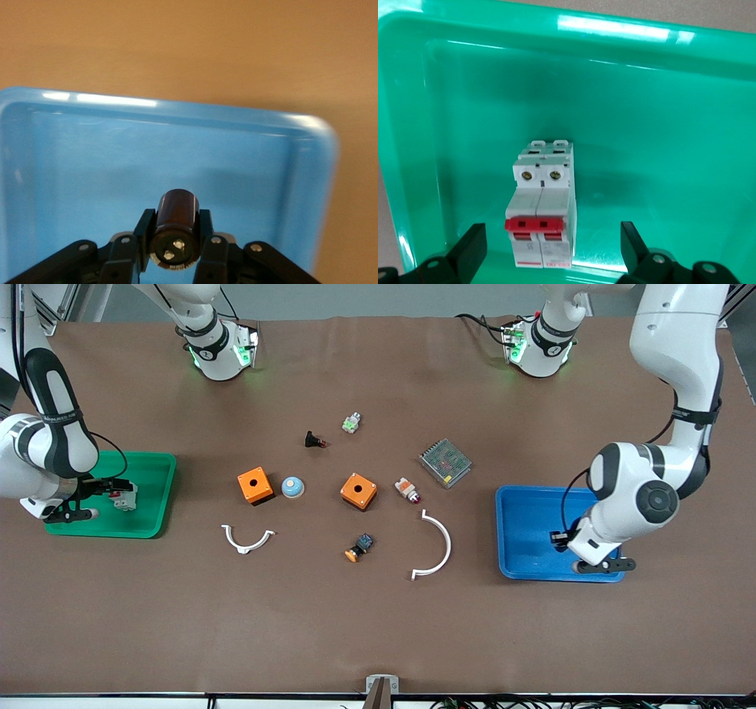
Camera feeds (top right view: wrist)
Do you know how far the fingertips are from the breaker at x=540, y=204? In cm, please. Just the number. 4
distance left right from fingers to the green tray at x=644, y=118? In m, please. right 0.07
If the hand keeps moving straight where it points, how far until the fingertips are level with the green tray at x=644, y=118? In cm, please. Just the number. 1
